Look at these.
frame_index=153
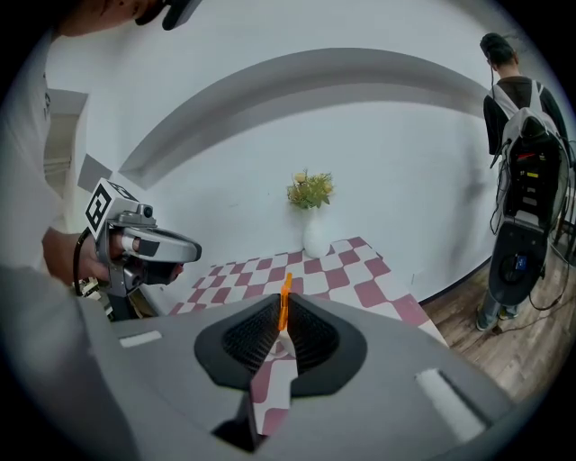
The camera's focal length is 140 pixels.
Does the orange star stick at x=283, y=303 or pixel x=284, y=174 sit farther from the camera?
Pixel x=284, y=174

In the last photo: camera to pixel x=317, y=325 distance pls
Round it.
7 centimetres

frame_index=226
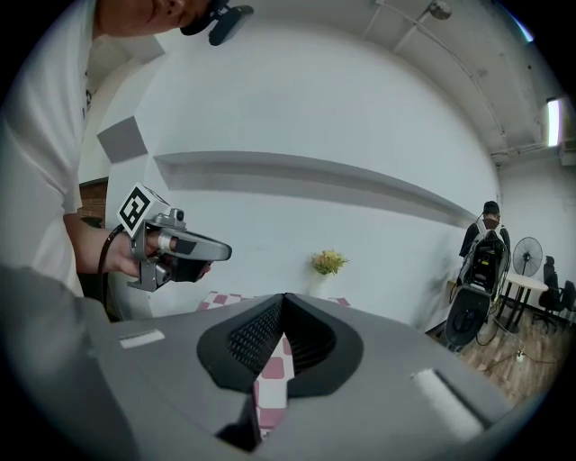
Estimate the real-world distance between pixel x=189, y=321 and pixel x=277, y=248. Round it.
68 centimetres

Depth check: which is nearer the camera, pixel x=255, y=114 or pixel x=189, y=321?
Pixel x=189, y=321

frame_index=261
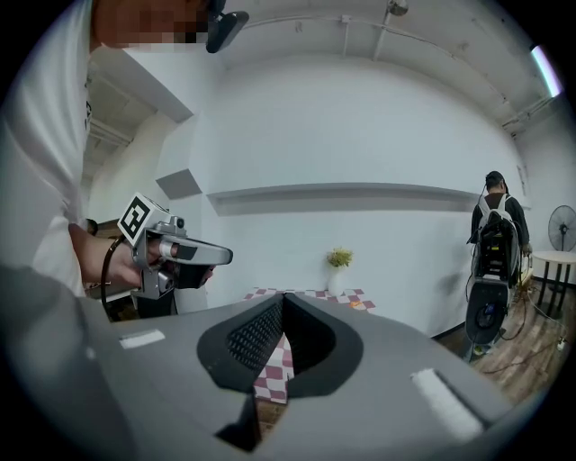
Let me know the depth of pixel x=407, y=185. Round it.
72 centimetres

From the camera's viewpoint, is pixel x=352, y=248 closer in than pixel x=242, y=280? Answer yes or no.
Yes

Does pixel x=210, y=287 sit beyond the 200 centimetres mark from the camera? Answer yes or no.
No

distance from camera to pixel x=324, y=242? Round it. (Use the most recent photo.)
95 centimetres

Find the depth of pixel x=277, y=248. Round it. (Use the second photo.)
73 centimetres

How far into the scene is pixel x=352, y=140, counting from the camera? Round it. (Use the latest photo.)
77 centimetres

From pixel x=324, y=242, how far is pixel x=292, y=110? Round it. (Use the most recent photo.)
103 centimetres

